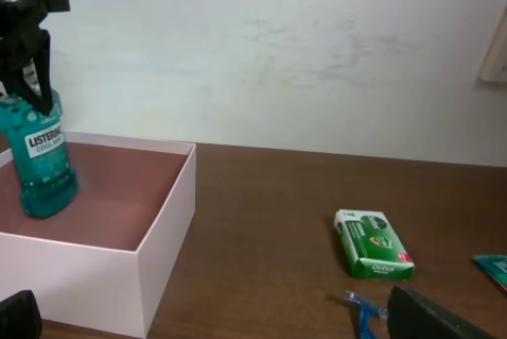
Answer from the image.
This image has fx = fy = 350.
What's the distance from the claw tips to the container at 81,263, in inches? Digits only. 7.0
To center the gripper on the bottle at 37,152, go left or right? left
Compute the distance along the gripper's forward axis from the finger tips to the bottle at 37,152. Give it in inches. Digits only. 10.5
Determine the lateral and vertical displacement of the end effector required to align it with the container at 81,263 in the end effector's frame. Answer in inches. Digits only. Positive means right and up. [-3.5, -3.3]
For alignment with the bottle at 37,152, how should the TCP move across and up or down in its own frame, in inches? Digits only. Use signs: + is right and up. [-7.0, -1.9]
